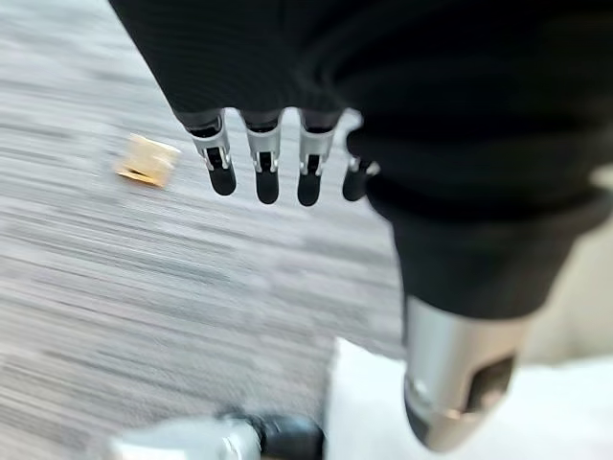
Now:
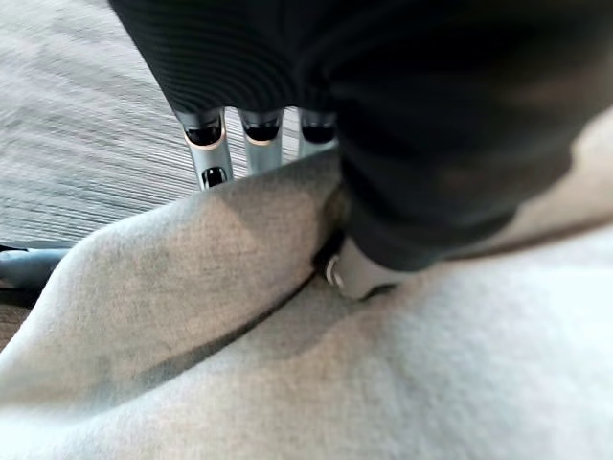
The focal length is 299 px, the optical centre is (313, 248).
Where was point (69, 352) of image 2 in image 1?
out of view
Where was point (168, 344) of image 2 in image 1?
out of view
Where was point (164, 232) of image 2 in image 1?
out of view
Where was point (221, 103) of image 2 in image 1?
on the gripper
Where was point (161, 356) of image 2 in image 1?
out of view
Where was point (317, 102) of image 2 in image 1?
on the gripper
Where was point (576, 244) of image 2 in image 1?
out of view
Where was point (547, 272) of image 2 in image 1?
out of view
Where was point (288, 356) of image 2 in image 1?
out of view
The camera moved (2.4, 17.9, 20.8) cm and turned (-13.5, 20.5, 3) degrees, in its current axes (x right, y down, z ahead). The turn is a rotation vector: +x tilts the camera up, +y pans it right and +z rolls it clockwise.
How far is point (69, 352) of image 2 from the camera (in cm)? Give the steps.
Same point in image 1: out of view, so can't triangulate
Depth by eye ≈ 10.2 cm
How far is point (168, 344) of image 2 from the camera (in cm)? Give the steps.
Same point in image 1: out of view, so can't triangulate
Depth by eye ≈ 10.3 cm
